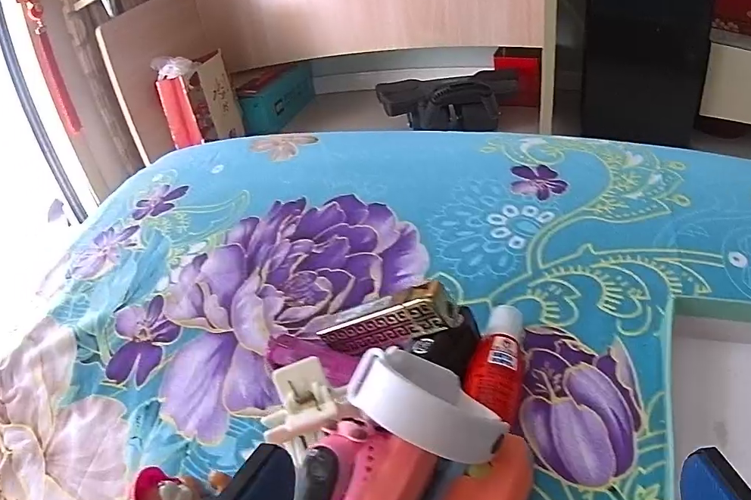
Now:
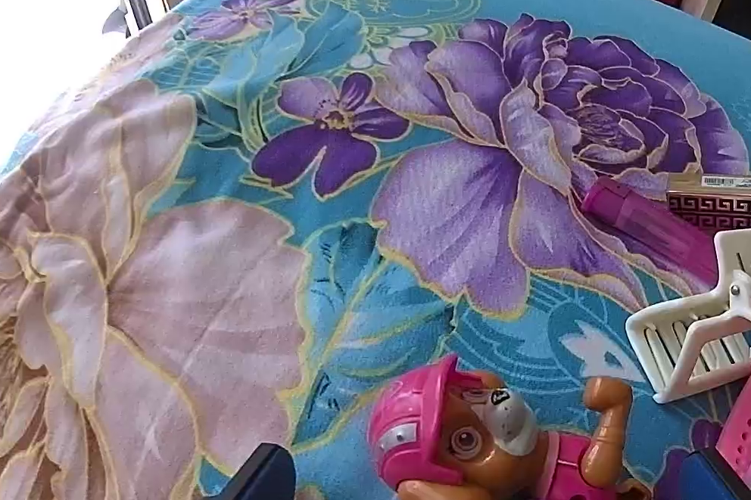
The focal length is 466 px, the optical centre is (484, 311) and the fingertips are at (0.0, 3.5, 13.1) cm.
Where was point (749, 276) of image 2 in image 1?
[294, 394]
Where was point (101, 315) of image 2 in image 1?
[41, 469]
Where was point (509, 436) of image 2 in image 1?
out of view
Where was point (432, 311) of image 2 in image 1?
[180, 446]
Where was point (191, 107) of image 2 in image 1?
[72, 338]
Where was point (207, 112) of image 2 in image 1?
[81, 340]
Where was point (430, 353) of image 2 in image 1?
[176, 469]
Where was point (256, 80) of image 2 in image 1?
[105, 311]
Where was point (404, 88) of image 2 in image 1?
[181, 301]
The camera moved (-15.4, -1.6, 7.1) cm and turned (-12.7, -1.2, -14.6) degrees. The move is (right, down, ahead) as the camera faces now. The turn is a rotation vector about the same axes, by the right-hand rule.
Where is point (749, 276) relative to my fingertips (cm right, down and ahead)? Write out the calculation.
In image 1: (294, 394)
Lens distortion: too large to triangulate
Depth ≈ 11.9 cm
Right of the camera ≈ 7.7 cm
Down from the camera ≈ -1.0 cm
Offset = (right, down, depth) - fingertips = (7.7, -1.0, 11.9) - (0.0, 3.5, 13.1) = (7.7, -4.5, -1.2) cm
Between the fingers? no
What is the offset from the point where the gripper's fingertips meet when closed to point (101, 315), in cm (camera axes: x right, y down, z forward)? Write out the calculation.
In image 1: (41, 469)
Lens distortion: too large to triangulate
Depth ≈ 12.9 cm
Right of the camera ≈ -14.2 cm
Down from the camera ≈ 0.1 cm
Offset = (right, down, depth) - fingertips = (-14.2, 0.1, 12.9) - (0.0, 3.5, 13.1) = (-14.2, -3.4, -0.2) cm
Between the fingers? no
